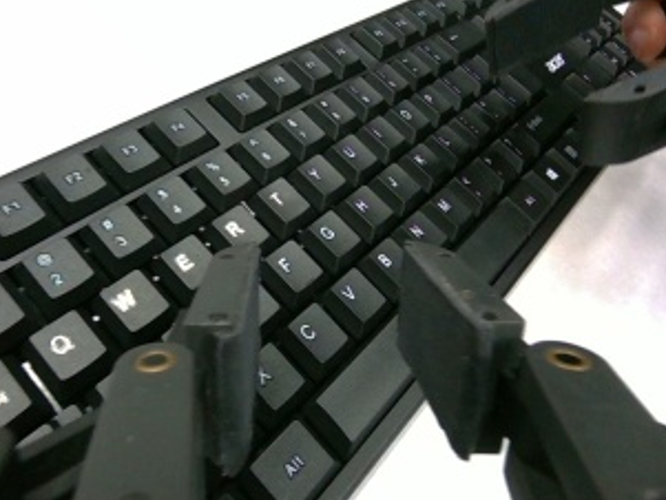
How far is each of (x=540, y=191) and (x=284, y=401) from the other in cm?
14.2

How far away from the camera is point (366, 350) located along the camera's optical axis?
0.458 ft

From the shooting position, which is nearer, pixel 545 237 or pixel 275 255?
pixel 275 255

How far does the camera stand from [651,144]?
0.140 m

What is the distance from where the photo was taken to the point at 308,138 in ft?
0.563

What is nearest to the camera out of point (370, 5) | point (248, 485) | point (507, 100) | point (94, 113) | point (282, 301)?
point (248, 485)

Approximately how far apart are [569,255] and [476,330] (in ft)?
0.553

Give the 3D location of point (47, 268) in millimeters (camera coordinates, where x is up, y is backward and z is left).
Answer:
(-5, -117, 73)

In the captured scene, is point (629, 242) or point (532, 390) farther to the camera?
point (629, 242)

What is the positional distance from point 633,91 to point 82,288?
0.148m

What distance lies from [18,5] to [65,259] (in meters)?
0.140

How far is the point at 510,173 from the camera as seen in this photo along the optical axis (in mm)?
203

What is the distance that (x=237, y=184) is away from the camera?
0.150m

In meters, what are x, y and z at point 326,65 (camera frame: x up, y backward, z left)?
(0.075, -0.195, 0.003)

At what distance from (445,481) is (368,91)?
14.4 cm

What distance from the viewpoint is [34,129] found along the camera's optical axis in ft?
0.528

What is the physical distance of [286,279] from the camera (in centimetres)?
14.0

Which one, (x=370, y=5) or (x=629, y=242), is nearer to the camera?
(x=629, y=242)

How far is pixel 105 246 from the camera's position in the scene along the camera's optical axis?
0.125 m

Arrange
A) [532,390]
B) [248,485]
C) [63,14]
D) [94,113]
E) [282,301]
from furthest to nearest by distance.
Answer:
1. [63,14]
2. [94,113]
3. [282,301]
4. [248,485]
5. [532,390]

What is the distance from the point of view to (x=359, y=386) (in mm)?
134

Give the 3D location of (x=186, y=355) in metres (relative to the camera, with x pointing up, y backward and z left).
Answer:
(-0.015, -0.069, 0.022)
